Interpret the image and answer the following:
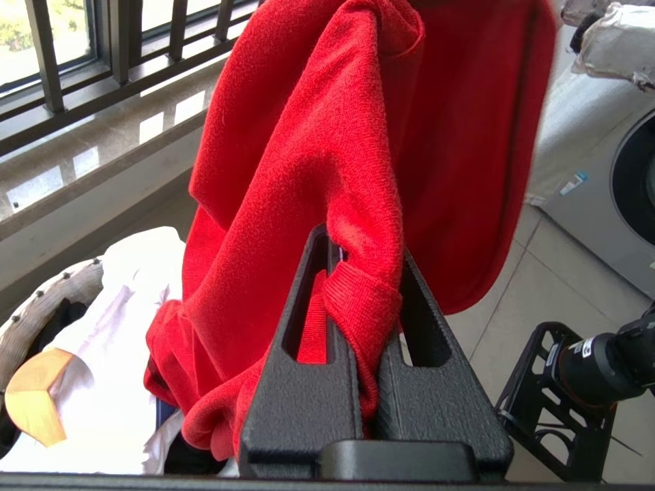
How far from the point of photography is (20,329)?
558 mm

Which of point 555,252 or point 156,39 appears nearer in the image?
point 156,39

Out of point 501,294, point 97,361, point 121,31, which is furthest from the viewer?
point 501,294

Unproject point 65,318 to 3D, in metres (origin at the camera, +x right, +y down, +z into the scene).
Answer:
(-0.374, 0.104, 0.619)

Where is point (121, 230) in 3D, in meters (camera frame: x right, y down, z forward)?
(-0.469, -0.035, 0.999)

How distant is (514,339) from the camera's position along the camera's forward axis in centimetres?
129.2

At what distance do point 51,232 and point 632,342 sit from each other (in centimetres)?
92.7

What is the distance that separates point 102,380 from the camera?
57.0 centimetres

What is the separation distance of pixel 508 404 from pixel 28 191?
2.594 feet

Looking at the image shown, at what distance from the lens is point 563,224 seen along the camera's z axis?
155.7 cm

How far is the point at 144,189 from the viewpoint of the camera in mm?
974

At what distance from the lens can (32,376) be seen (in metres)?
0.521

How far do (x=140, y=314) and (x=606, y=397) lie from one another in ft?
2.088

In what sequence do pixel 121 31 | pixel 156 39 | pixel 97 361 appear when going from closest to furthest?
pixel 97 361 < pixel 121 31 < pixel 156 39

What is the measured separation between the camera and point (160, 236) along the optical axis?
2.111 ft

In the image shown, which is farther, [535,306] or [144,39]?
[535,306]

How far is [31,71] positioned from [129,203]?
12.29 inches

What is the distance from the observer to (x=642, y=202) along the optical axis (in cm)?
134.7

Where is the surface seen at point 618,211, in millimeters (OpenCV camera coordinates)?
(889, -105, 1381)

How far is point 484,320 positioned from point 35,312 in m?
1.099

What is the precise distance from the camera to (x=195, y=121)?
0.914 metres

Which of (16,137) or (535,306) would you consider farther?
(535,306)

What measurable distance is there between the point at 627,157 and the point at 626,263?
384 millimetres
